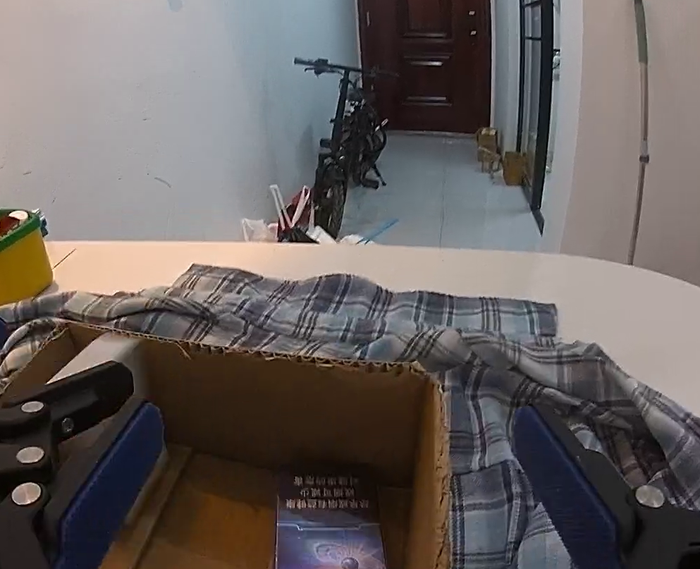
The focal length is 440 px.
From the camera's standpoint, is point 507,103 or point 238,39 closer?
point 238,39

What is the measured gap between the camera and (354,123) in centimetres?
226.0

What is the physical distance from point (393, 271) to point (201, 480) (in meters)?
0.282

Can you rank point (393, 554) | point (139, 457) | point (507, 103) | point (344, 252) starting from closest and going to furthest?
point (139, 457)
point (393, 554)
point (344, 252)
point (507, 103)

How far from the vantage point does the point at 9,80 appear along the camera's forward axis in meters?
0.600

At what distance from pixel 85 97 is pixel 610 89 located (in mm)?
1496

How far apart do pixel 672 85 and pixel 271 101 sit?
1697 millimetres

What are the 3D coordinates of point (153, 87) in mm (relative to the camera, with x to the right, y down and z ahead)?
(-570, -575, 1079)

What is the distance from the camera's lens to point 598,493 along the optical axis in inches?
2.74

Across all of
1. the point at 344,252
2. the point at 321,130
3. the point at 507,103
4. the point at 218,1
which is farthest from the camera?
the point at 507,103

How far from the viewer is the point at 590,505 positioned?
7.0cm

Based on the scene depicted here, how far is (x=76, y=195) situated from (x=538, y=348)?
3.281ft

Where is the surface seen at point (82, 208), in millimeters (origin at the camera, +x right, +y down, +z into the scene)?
(-641, -182, 887)

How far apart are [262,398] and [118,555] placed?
0.126 m

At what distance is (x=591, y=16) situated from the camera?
3.268ft

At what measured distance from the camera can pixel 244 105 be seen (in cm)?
166.0

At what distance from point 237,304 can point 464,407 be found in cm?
21.8

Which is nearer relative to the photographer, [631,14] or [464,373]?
[464,373]

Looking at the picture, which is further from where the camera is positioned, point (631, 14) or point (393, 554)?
point (631, 14)

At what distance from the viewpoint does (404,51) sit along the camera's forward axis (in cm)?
348.6

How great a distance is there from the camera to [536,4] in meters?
1.885

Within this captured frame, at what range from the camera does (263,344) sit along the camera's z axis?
346 mm

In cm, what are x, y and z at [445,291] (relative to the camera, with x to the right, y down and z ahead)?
(9.0, 0.7, 40.4)
